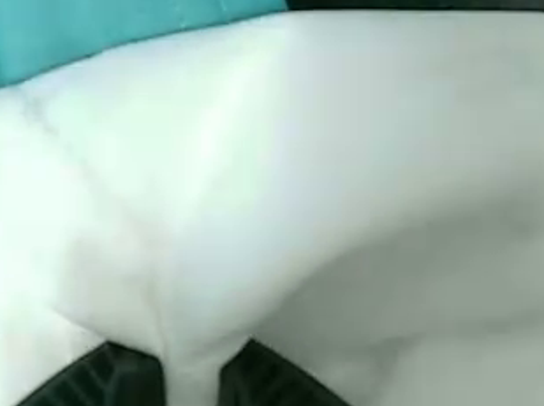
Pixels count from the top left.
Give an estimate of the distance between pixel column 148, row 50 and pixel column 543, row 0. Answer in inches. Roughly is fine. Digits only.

3

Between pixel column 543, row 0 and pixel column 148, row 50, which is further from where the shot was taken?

pixel column 543, row 0

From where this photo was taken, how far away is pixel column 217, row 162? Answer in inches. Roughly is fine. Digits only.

5

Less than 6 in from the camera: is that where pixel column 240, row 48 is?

yep

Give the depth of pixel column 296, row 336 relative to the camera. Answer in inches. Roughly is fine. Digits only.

5

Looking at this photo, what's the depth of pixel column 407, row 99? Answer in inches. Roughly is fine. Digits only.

5

